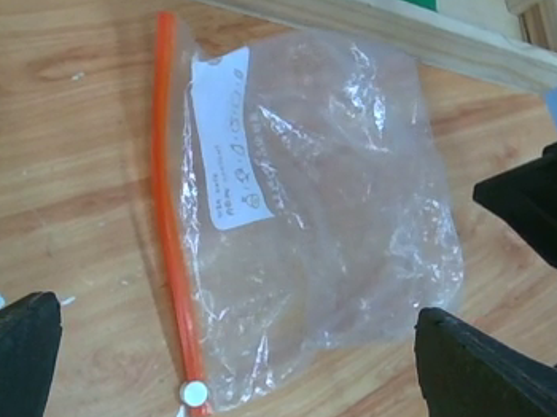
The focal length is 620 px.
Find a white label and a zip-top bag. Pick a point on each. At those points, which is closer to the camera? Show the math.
White label: pixel (228, 139), depth ≈ 41.6 cm
Zip-top bag: pixel (331, 210), depth ≈ 49.9 cm
Comparison: 41.6 < 49.9
Closer: white label
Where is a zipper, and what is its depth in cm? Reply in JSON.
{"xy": [166, 210], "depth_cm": 40.2}
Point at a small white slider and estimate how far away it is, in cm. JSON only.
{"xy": [193, 395], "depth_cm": 39.3}
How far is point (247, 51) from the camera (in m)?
0.413
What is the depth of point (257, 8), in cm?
49.9
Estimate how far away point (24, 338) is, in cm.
12.7
